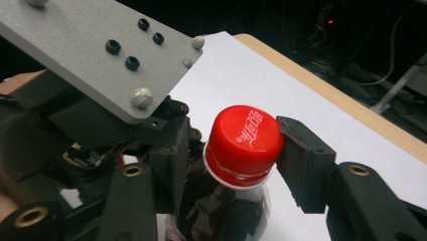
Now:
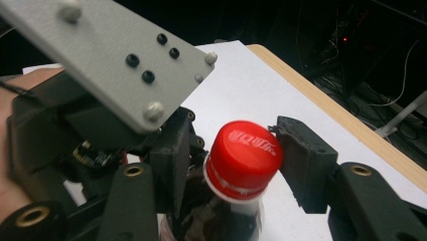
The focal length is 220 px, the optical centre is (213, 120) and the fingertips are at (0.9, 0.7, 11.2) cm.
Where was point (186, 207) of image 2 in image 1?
[189, 201]
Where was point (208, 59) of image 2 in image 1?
[195, 44]
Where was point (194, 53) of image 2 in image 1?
[180, 38]
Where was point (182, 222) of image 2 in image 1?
[187, 216]
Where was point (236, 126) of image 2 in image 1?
[232, 111]
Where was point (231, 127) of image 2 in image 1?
[227, 112]
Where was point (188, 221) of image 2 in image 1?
[193, 214]
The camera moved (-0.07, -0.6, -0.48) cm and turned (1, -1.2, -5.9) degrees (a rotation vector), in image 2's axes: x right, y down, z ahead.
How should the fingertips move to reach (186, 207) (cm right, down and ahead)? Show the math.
Match in image 1: (189, 201)
Lens distortion: small
Without the rotation = (189, 201) rotated by (-1, 1.2, 5.9) degrees = (185, 202)
Shift in y = 202 - 207 = -5 px, too small to triangulate
Depth by eye ≈ 12.3 cm
Right of the camera = (x - centre x) * depth / focal length = (186 - 213) * 12.3 / 220 = -1.5 cm
Down from the camera = (y - centre y) * depth / focal length = (207 - 120) * 12.3 / 220 = 4.9 cm
Offset = (right, down, depth) - fingertips = (-1.5, 4.9, 12.3) - (0.9, 0.7, 11.2) = (-2.4, 4.2, 1.1) cm
Would the fingertips close on that exact spot? no
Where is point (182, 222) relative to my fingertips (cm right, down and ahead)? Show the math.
Match in image 1: (187, 216)
Lens distortion: small
Without the rotation = (187, 216) rotated by (-1, 1.2, 5.9) degrees = (182, 217)
Shift in y = 217 - 222 = -5 px, too small to triangulate
Depth by eye ≈ 12.3 cm
Right of the camera = (x - centre x) * depth / focal length = (182 - 213) * 12.3 / 220 = -1.7 cm
Down from the camera = (y - centre y) * depth / focal length = (222 - 120) * 12.3 / 220 = 5.7 cm
Offset = (right, down, depth) - fingertips = (-1.7, 5.7, 12.3) - (0.9, 0.7, 11.2) = (-2.6, 5.0, 1.1) cm
Would the fingertips close on that exact spot? no
